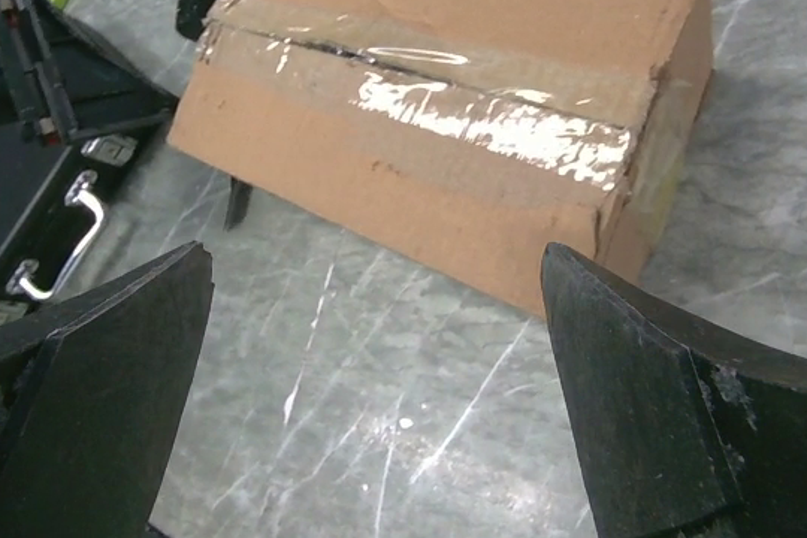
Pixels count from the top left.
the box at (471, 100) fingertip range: 0.130 m
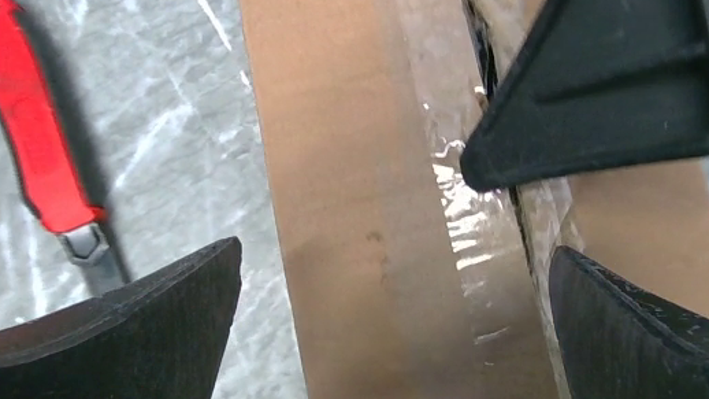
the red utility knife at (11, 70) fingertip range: 0.251 m
